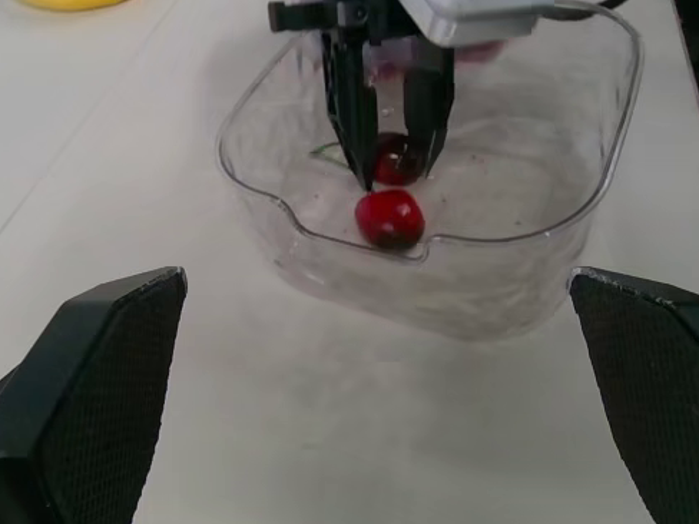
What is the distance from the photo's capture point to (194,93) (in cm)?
38.4

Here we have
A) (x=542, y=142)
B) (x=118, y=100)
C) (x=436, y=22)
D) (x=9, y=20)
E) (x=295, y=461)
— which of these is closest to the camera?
(x=436, y=22)

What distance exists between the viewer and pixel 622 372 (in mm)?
88

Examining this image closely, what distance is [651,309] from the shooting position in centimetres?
8.0

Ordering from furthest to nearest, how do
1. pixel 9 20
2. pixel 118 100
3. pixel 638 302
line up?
pixel 9 20 > pixel 118 100 > pixel 638 302

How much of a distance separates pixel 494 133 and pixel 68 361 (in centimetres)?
28.9

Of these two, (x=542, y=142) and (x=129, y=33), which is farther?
(x=129, y=33)

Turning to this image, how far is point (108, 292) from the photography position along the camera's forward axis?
78mm

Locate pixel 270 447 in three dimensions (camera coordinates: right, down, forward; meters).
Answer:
(-0.032, 0.073, 0.224)

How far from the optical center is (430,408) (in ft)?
0.741

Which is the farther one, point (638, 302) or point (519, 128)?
point (519, 128)

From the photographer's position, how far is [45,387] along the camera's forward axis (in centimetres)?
6.0

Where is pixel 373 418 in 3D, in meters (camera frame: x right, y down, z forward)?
(0.009, 0.062, 0.227)

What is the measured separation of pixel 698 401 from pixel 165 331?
7.4cm

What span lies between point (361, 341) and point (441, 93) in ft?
0.392

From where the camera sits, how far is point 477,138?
1.037ft

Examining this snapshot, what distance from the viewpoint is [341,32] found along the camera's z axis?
218mm

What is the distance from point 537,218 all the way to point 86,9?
1.505 ft

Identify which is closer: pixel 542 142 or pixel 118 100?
pixel 542 142

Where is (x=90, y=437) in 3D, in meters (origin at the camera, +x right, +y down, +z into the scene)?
(-0.030, 0.020, 0.064)

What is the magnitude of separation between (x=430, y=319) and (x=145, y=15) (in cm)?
39.9

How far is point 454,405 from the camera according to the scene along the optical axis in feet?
0.737

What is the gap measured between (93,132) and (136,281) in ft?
1.113
